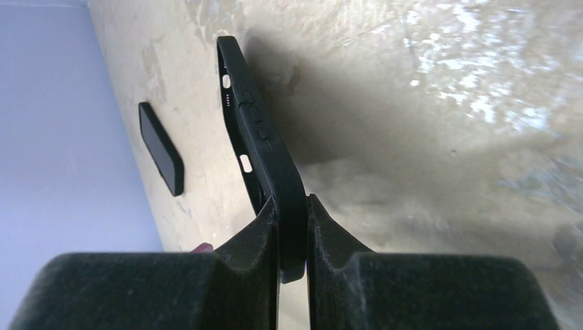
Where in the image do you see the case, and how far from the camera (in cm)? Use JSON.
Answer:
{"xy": [259, 133], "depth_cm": 12.3}

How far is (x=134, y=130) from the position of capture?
0.599m

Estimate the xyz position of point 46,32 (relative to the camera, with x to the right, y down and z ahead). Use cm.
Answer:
(-54.5, -29.9, 64.2)

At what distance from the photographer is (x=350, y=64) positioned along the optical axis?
14.2 cm

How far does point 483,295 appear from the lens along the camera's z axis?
0.032 metres

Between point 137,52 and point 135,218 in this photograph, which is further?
point 135,218

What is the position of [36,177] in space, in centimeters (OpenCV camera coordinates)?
(-54.7, 1.5, 61.8)

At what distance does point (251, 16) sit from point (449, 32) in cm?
13.2

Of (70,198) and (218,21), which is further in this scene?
(70,198)

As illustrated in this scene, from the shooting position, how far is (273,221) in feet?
0.351

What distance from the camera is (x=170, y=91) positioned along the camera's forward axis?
0.358m

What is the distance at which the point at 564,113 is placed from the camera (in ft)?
0.285

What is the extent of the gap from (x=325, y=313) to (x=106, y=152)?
0.774 meters

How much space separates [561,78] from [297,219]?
3.61 inches

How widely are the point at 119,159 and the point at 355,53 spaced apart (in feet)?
2.361

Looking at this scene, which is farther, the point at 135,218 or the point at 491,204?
the point at 135,218

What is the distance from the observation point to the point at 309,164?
0.187 m

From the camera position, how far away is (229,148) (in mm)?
273
